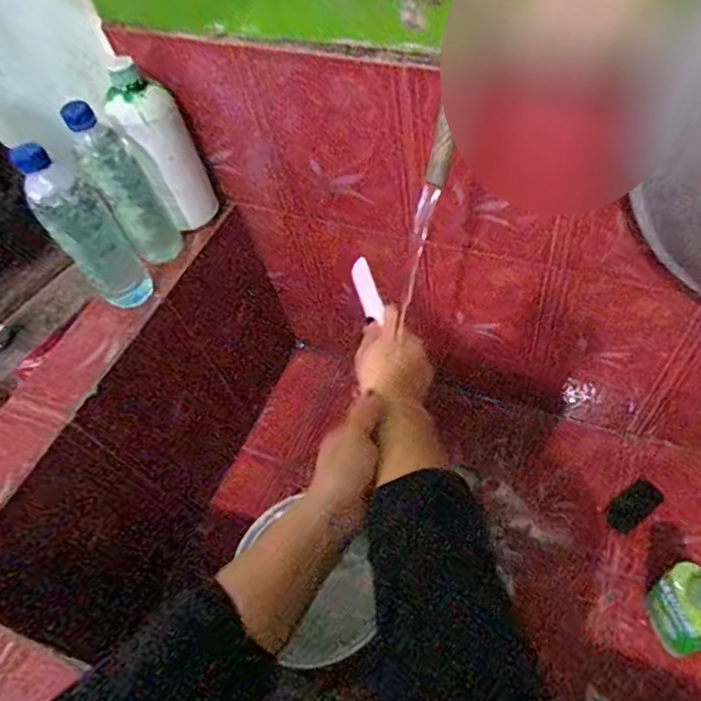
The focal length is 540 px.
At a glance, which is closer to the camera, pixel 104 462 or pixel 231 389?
pixel 104 462

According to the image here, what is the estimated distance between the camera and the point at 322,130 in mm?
740

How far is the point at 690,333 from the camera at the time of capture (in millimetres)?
709

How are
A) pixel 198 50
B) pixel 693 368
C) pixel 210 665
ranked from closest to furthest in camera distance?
pixel 210 665 → pixel 198 50 → pixel 693 368

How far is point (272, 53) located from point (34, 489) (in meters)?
0.600

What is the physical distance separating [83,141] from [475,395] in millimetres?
682

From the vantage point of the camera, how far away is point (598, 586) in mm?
831

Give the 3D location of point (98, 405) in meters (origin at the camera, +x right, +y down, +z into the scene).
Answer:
(-0.319, 0.073, 0.743)

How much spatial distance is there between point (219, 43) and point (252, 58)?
39mm

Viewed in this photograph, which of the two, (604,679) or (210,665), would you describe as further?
(604,679)

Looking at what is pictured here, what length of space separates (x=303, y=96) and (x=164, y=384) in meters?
0.438

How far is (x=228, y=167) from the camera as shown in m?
0.839

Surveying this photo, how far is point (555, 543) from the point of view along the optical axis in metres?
0.889

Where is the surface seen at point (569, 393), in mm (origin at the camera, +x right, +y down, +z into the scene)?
(388, 76, 895)

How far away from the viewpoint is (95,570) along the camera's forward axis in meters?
0.792

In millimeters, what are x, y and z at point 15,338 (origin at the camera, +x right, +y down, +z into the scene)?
(-547, -19, 973)

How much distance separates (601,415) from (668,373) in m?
0.146

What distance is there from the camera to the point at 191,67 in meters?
0.706

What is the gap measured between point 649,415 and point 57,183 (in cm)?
90.1

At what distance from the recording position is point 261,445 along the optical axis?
978 millimetres

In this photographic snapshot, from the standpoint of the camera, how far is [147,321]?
2.540 feet

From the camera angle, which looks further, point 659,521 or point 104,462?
point 659,521

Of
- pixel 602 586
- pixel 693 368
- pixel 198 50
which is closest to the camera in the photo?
pixel 198 50
